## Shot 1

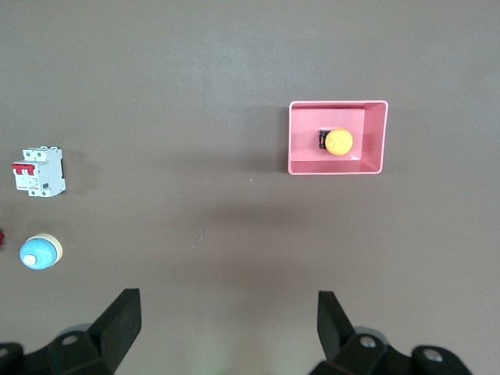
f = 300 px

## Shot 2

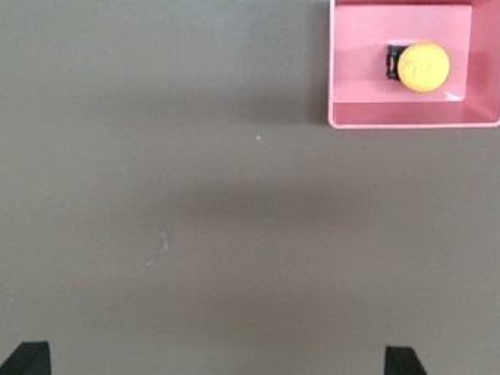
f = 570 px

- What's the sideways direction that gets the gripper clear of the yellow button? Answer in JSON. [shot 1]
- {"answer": "left"}
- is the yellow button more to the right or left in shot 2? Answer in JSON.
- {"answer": "right"}
